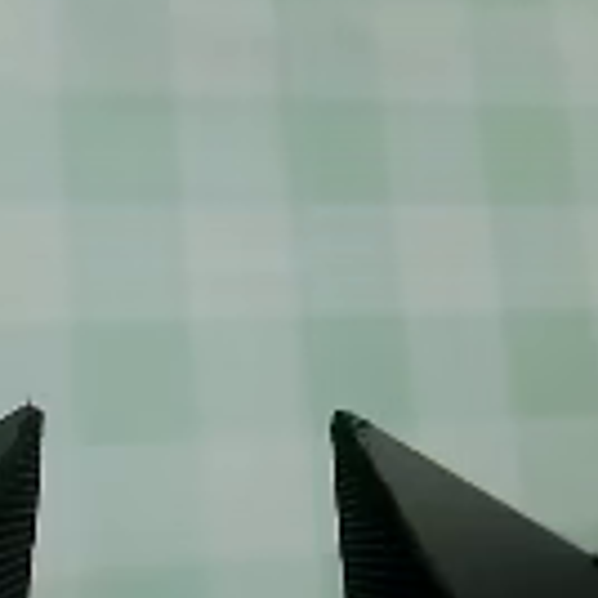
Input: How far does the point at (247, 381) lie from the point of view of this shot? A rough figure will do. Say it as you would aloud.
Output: Three hundred forty-seven millimetres
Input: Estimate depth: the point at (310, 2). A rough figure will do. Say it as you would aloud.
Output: Three hundred seventy-eight millimetres
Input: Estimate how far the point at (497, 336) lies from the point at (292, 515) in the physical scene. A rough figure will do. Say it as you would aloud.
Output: Ninety-eight millimetres
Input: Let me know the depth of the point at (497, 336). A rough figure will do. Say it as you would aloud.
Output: Three hundred eighty-three millimetres
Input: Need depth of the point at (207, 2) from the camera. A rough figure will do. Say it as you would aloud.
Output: Three hundred sixty-four millimetres
